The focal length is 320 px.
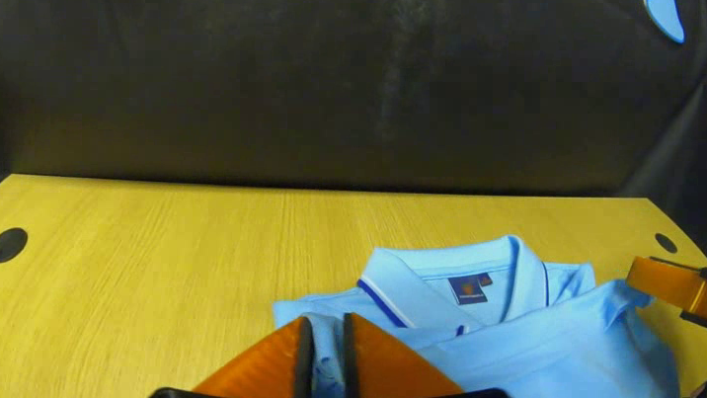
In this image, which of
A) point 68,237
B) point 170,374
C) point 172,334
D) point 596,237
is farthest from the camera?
point 596,237

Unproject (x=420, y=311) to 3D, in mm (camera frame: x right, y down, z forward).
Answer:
(44, 83, 190)

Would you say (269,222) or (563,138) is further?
(563,138)

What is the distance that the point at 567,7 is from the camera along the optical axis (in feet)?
0.656

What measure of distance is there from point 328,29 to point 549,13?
21.6 centimetres

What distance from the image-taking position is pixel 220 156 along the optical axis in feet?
0.877

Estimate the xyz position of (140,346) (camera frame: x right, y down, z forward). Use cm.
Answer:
(-12.7, 10.4, 13.9)

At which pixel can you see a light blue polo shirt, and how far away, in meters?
(552, 362), 0.144 meters

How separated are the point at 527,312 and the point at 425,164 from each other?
0.621 ft

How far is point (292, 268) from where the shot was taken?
22.0 cm

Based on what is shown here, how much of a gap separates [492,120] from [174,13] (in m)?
0.303

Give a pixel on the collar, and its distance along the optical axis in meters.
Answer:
[528,281], 0.224 meters

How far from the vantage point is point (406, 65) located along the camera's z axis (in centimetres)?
23.5

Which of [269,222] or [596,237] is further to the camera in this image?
[596,237]

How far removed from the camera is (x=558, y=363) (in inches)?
5.62

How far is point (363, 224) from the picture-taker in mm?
276

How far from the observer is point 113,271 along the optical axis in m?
0.181

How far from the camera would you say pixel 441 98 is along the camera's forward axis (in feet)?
0.856

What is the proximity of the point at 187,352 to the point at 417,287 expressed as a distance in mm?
158

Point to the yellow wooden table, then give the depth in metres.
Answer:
(147,274), 0.188 metres
